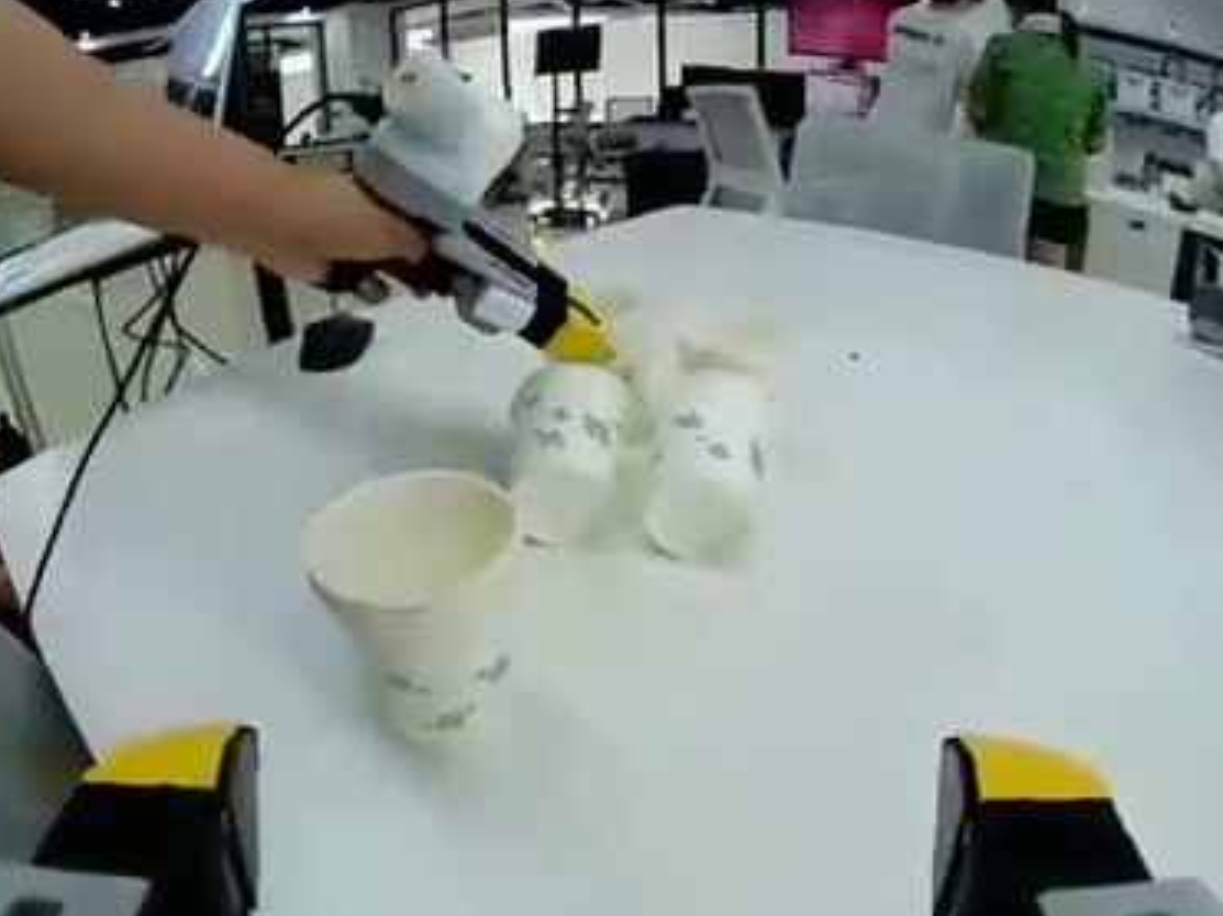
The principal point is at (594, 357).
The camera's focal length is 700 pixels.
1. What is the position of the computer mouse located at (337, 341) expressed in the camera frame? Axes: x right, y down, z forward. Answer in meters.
[-0.238, -0.063, 0.620]
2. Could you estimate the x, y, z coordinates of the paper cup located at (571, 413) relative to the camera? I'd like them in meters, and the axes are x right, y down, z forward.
[-0.011, 0.003, 0.371]
